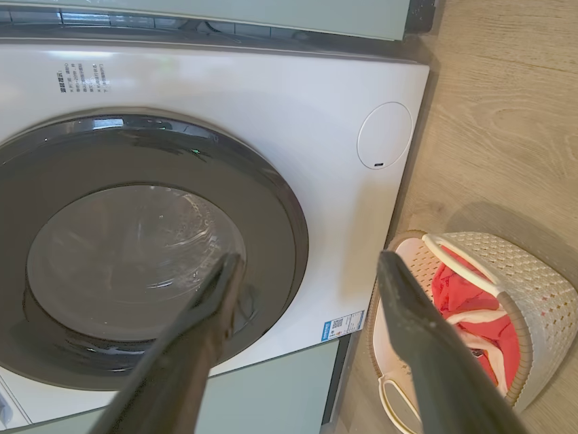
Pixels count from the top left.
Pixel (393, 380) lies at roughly 538 mm from the camera.
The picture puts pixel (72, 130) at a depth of 363 mm.
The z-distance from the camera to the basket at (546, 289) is 356 mm.
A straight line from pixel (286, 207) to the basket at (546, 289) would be 341 mm long.
